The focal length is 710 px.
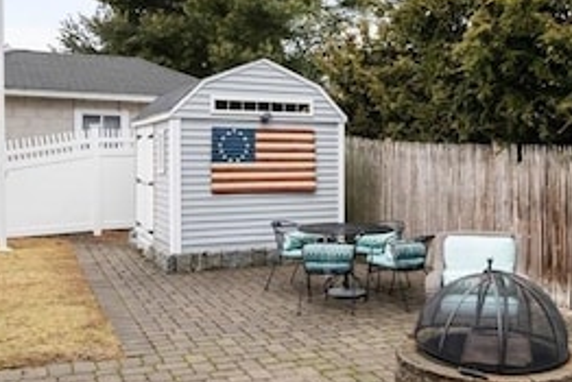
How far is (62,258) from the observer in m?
10.8

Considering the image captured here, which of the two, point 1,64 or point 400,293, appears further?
point 1,64

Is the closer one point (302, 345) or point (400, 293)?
point (302, 345)

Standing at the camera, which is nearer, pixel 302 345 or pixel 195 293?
pixel 302 345

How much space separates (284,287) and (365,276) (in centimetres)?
125

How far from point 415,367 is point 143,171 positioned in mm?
7913

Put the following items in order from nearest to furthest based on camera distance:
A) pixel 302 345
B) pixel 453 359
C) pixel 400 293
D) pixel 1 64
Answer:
pixel 453 359, pixel 302 345, pixel 400 293, pixel 1 64

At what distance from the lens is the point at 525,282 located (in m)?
4.39

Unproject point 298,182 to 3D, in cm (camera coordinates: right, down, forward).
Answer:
(19, -15, 1008)

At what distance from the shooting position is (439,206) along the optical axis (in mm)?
9397

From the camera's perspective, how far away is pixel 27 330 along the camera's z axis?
683 cm

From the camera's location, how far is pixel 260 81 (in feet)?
31.9

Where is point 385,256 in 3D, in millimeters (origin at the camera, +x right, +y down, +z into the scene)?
(1051, 660, 7450)

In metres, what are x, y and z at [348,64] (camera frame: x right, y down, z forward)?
(1.06, -2.15, 11.71)

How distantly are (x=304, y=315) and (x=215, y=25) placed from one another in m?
12.6

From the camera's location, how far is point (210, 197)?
9.73 meters

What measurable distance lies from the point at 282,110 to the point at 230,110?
76 cm

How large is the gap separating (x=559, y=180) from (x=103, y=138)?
8391 mm

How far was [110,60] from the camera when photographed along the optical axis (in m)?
17.3

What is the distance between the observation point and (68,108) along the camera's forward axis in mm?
15230

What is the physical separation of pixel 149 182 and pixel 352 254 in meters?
4.53

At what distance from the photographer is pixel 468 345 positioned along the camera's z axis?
4077 millimetres

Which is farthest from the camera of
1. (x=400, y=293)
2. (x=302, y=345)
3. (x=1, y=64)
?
(x=1, y=64)
